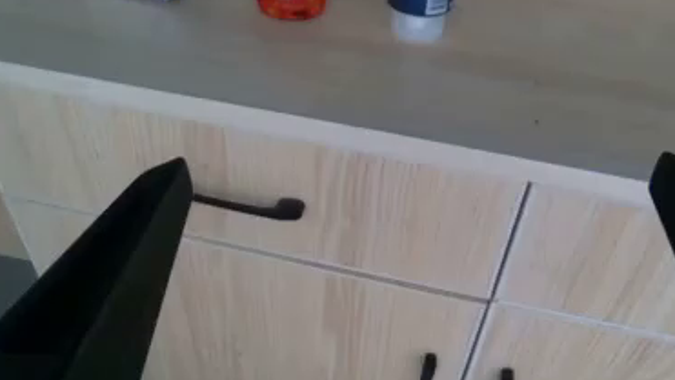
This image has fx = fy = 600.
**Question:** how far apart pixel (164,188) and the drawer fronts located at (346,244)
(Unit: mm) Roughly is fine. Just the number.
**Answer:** 394

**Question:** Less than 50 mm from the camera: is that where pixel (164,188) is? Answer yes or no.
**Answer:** no

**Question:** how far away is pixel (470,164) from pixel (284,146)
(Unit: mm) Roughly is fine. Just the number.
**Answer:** 134

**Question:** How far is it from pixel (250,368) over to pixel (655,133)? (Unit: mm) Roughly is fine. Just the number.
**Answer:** 503

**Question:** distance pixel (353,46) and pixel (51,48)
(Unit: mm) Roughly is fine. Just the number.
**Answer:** 242

